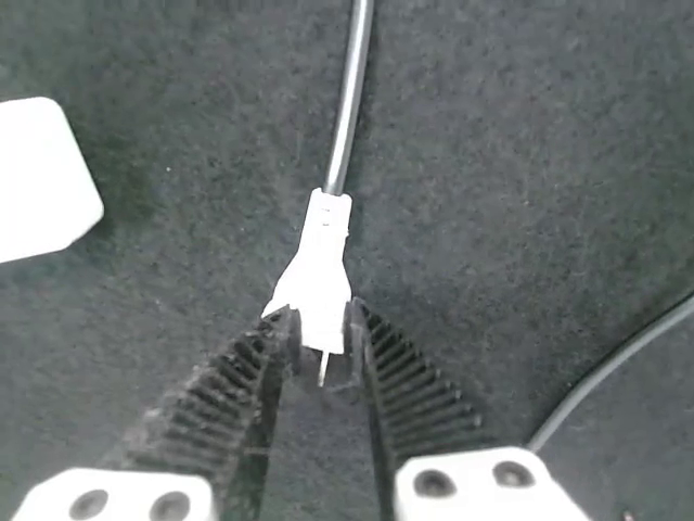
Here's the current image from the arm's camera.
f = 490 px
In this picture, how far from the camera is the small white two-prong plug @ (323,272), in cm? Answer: ~11.9 centimeters.
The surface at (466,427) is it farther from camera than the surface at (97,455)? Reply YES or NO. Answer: NO.
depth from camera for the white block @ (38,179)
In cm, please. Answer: ~10.0 centimeters.
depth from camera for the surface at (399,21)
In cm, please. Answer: ~10.4 centimeters.
